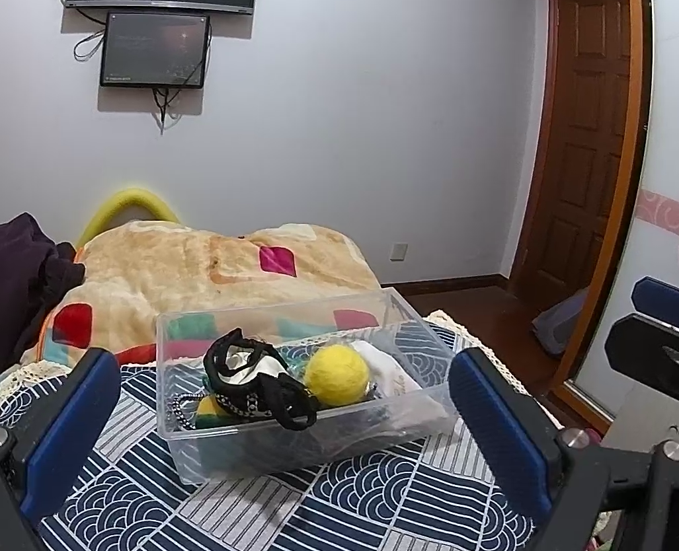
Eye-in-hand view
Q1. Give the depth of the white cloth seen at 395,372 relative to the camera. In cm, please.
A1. 36.1

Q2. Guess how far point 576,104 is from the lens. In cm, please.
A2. 183.3

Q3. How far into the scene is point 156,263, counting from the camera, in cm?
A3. 78.3

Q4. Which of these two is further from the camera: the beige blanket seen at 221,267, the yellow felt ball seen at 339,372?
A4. beige blanket

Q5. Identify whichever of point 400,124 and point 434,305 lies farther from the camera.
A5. point 434,305

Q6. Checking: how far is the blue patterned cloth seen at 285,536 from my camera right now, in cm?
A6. 25.4

